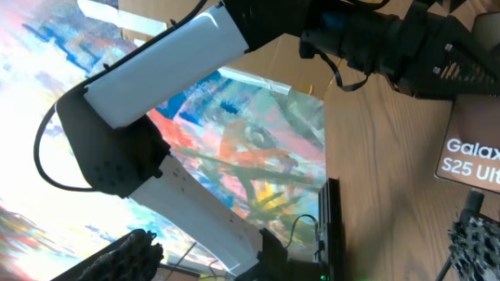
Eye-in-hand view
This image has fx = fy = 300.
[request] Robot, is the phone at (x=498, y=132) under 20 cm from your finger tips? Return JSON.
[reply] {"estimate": false}
